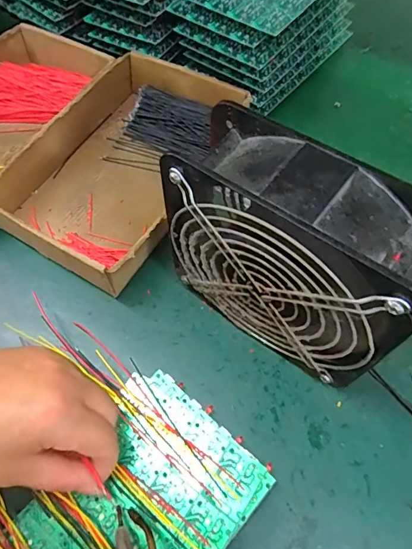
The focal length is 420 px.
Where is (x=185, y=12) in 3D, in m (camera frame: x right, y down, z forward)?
(-0.021, -0.263, 0.412)

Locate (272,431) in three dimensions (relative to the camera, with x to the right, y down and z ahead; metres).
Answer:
(0.045, 0.108, 0.296)

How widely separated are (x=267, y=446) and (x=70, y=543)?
0.448 ft

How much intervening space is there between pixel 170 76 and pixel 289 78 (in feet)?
0.418

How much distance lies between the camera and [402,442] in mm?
294

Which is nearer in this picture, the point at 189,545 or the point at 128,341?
the point at 189,545

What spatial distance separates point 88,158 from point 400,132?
320 mm

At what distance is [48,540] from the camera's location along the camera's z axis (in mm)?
239

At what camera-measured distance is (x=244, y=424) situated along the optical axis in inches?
11.66

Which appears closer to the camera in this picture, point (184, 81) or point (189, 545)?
point (189, 545)

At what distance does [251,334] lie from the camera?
1.063ft

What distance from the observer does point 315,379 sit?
12.33 inches

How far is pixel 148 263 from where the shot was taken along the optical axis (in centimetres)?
35.7

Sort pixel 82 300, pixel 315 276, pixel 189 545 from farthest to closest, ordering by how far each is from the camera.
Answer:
pixel 82 300 → pixel 189 545 → pixel 315 276

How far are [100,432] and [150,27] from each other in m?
0.415

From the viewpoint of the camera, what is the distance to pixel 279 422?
0.979ft

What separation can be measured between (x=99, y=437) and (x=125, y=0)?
417 mm

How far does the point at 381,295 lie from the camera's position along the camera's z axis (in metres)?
0.193

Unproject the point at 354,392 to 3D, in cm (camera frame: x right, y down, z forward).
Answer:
(10.4, 8.4, 31.1)

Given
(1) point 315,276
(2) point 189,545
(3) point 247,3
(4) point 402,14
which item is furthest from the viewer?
(4) point 402,14

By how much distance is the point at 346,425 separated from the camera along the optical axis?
29.8 cm

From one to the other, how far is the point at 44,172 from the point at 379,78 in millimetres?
389

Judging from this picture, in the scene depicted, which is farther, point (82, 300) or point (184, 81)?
point (184, 81)
